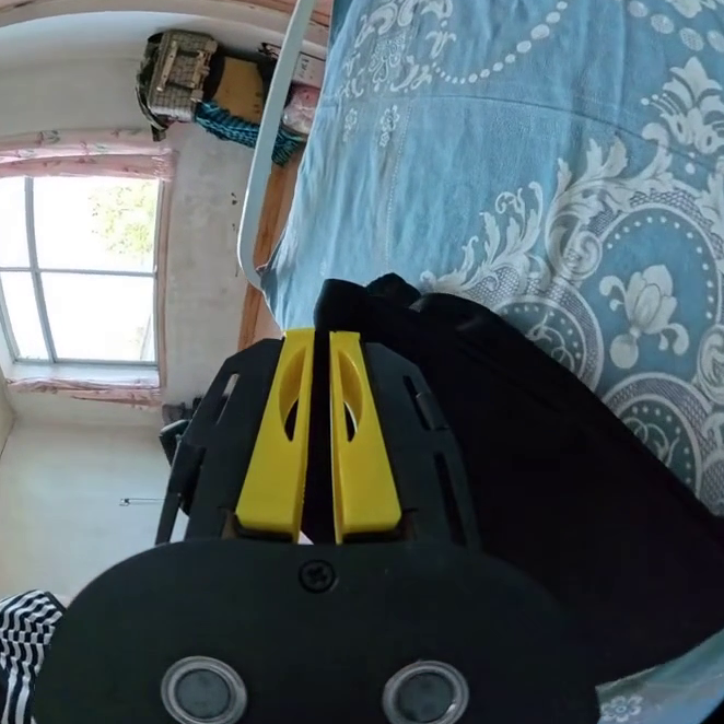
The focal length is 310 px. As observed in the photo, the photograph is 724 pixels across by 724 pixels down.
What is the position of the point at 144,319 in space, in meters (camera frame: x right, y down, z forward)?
(-2.437, -0.449, 2.893)

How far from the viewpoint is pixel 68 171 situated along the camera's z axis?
4.762ft

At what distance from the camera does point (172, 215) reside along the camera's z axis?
87.60 inches

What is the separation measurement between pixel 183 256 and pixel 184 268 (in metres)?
0.130

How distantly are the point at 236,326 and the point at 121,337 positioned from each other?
1.446m

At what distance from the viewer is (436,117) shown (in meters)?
0.247

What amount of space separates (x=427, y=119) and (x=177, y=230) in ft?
9.437

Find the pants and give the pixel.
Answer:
(579, 482)

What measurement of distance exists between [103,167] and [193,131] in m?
0.824

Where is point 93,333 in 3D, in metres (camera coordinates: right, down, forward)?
(-3.102, -0.290, 2.695)

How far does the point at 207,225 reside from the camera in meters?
2.428

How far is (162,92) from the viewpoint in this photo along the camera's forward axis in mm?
1047

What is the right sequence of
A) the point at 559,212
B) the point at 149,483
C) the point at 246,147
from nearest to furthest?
the point at 559,212, the point at 246,147, the point at 149,483

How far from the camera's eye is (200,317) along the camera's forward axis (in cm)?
298.7

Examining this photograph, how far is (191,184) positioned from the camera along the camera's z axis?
2122 mm

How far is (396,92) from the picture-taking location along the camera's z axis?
0.291 meters

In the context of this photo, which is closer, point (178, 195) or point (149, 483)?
point (178, 195)

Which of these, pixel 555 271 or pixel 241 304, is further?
pixel 241 304
